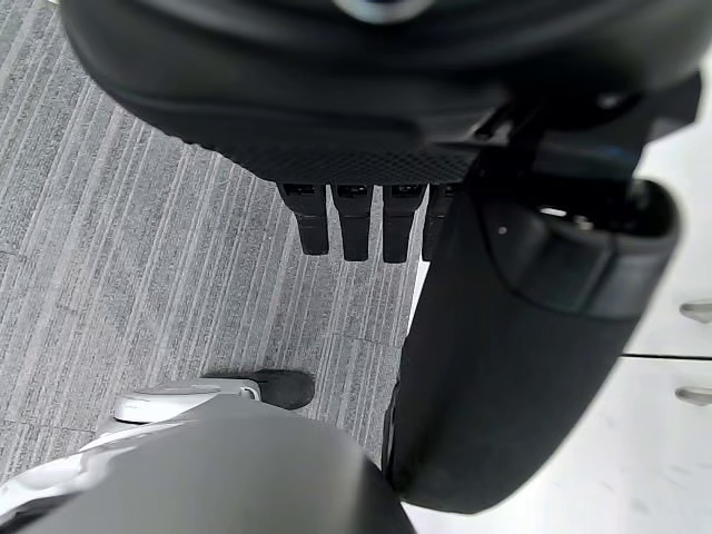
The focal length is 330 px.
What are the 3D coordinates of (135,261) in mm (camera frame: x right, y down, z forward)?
(-391, -33, 542)

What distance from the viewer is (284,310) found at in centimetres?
61.3

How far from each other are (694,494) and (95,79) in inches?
14.64

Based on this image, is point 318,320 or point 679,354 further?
point 318,320

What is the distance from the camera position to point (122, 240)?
54.0 centimetres

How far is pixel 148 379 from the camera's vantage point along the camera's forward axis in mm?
528

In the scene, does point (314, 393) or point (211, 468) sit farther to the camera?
point (314, 393)

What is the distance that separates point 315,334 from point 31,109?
0.590 metres

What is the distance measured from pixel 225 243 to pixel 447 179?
0.585m

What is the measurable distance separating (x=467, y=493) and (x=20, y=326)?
68.3 cm

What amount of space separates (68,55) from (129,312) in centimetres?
45.0

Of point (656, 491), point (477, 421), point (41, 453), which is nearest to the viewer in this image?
point (477, 421)

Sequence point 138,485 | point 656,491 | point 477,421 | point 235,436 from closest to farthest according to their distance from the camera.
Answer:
point 477,421, point 138,485, point 235,436, point 656,491

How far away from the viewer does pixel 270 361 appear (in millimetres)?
593

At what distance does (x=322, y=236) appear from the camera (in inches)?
6.37

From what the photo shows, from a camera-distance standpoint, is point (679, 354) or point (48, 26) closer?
point (679, 354)

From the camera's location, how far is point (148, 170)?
566mm

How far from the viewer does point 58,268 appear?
1.662 ft

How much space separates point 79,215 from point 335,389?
51.4 centimetres

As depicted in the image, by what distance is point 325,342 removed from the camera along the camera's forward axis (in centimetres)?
63.1

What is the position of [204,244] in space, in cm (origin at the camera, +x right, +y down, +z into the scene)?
(-29.7, -6.7, 58.1)

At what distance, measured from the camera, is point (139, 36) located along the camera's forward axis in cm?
3.9

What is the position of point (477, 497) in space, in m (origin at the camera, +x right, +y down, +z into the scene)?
(0.022, 0.045, 0.069)
